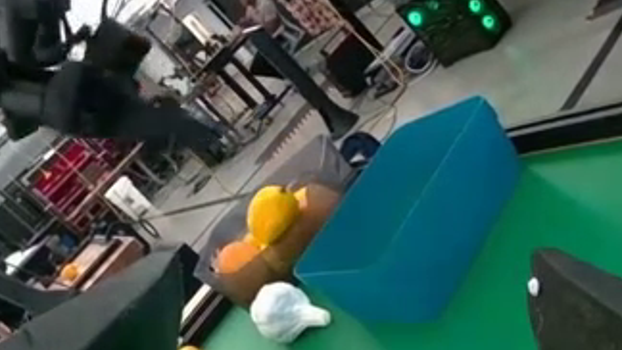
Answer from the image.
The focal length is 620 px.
Input: Estimate depth: the spot at pixel (603, 189). Measure in cm. Format: JSON
Output: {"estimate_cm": 41.5}
Input: How far does the spot at pixel (621, 100) lie from the point of view of this shot? Measure in cm. Format: JSON
Output: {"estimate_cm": 44.8}
Input: In this picture, how far from the camera is the spot at pixel (452, 162)? Measure in cm. Format: JSON
Output: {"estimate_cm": 45.9}
Input: What's the camera depth reading for the spot at pixel (154, 181)? Measure in cm. Format: JSON
Output: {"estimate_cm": 439.1}
